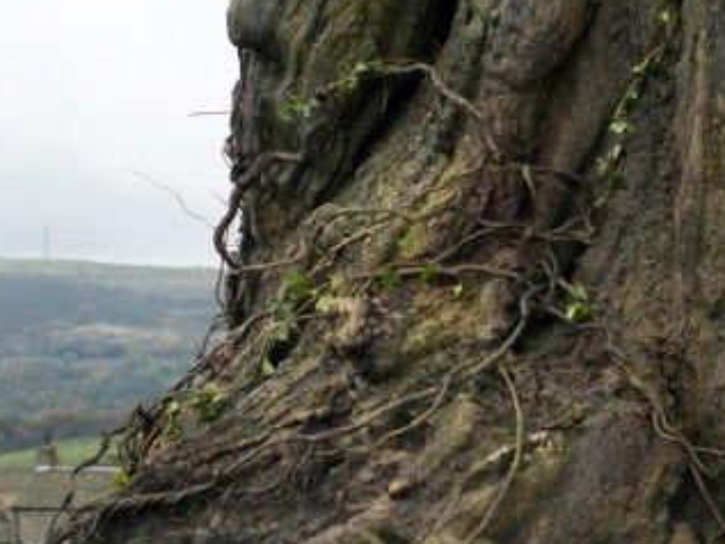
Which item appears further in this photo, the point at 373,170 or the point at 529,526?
the point at 373,170

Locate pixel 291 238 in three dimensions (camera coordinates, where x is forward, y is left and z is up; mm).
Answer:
(10993, 508, 238)

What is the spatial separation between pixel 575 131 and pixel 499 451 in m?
2.25

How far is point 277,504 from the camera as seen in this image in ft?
27.6

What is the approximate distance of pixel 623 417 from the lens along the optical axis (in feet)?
27.3

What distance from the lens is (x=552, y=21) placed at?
9192 millimetres

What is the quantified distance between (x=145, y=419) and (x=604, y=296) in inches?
131

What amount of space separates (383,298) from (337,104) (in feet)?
6.83

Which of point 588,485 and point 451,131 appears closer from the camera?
point 588,485

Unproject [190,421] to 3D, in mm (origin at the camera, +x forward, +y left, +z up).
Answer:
(9944, 1111, -971)

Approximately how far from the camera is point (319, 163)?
36.2 feet

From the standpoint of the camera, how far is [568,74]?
939cm

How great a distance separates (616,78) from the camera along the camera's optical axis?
30.4ft

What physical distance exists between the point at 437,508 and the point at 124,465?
11.3ft

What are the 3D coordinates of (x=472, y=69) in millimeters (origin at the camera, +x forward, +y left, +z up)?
(9776, -702, 1293)

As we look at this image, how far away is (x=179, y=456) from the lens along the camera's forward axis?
29.5 feet

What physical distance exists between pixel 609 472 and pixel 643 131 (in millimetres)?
2114

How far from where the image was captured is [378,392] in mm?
8709

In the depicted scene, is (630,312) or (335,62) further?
(335,62)

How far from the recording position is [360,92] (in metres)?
10.7

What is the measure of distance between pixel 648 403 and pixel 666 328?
1.56ft
